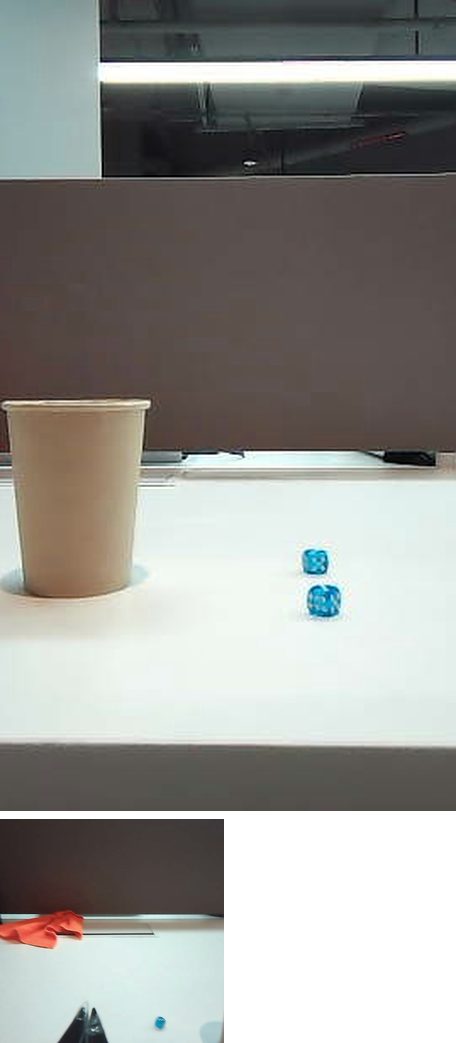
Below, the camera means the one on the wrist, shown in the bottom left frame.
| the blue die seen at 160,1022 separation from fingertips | 0.25 m |
